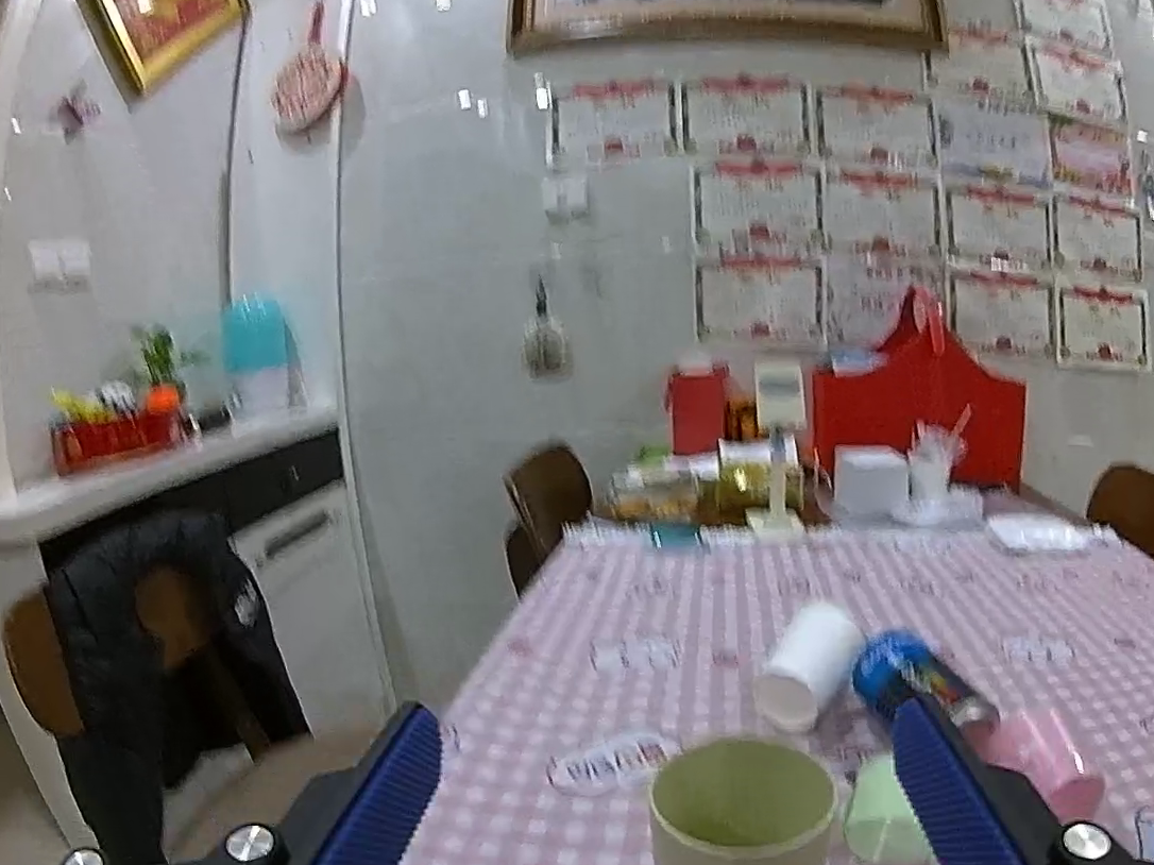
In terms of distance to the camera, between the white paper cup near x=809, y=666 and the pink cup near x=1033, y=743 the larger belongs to the white paper cup.
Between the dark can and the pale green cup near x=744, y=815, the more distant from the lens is the dark can.
